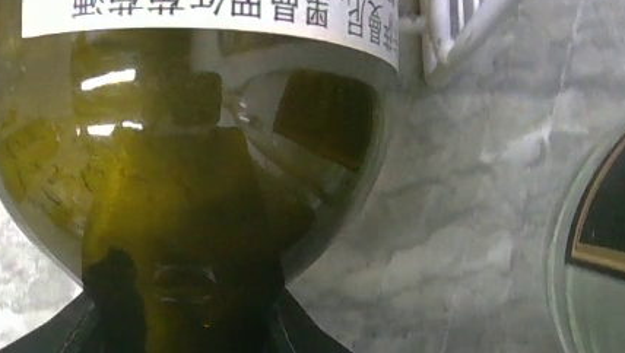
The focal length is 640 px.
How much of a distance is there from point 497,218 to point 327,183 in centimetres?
7.2

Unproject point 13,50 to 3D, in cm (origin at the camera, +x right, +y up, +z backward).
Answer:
(-4.3, 1.8, -8.6)

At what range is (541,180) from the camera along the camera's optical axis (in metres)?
0.162

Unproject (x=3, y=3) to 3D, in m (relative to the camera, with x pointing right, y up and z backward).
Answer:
(-0.045, 0.025, -0.087)

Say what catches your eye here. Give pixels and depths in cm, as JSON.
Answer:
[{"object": "wine bottle", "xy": [183, 142], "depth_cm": 8.8}]

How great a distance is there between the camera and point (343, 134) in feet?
0.332

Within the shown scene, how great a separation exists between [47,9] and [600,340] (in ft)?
0.350

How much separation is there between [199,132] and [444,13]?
0.080 m

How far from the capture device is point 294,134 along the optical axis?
0.310 ft

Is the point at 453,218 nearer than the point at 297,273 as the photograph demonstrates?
No

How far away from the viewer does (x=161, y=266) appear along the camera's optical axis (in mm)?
97

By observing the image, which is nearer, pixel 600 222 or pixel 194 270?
pixel 194 270

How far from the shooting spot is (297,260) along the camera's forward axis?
11.1 cm

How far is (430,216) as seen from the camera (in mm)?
161

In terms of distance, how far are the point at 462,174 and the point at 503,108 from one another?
0.018 meters

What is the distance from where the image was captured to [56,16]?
8.1 centimetres

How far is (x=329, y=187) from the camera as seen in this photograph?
0.340 feet

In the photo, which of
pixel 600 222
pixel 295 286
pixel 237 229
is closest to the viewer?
pixel 237 229
